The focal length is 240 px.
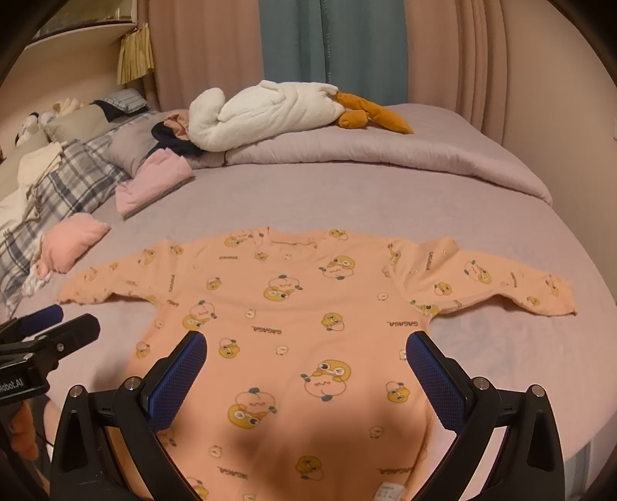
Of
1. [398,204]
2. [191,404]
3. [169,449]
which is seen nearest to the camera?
[169,449]

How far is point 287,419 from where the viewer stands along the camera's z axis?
179mm

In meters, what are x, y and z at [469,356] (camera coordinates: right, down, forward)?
(0.176, 0.098, 0.206)

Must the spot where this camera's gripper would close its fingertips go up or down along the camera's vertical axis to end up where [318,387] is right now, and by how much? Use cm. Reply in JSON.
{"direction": "down", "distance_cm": 7.6}

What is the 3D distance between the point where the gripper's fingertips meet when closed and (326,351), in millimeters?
117

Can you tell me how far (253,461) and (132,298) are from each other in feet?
0.920

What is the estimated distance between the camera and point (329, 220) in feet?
1.327

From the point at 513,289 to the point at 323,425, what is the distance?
28.4cm

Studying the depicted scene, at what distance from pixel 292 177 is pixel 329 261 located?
0.295 m

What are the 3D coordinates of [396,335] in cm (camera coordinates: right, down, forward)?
(9.5, 7.4, 23.8)

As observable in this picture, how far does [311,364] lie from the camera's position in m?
0.222

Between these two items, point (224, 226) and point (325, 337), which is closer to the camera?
point (325, 337)

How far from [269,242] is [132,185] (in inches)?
17.72

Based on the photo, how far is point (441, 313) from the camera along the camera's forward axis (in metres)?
0.249

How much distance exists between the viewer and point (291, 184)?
50.8 cm

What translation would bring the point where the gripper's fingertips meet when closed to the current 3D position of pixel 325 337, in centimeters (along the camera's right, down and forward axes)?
(1.7, 3.7, 11.6)

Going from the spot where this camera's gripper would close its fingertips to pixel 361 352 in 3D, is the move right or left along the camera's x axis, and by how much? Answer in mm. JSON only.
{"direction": "right", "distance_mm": 54}

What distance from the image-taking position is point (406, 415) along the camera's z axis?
17.6cm

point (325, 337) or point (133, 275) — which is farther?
point (133, 275)

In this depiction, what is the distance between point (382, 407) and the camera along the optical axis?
0.186 meters

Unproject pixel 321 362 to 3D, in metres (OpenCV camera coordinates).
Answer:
(0.013, 0.094, 0.224)

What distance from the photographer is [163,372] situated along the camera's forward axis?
7.3 cm

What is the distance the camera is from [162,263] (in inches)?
13.69

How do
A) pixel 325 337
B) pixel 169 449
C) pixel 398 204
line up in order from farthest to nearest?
1. pixel 398 204
2. pixel 325 337
3. pixel 169 449

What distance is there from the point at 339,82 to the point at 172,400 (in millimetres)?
1407

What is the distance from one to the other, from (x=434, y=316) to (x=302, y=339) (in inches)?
6.03
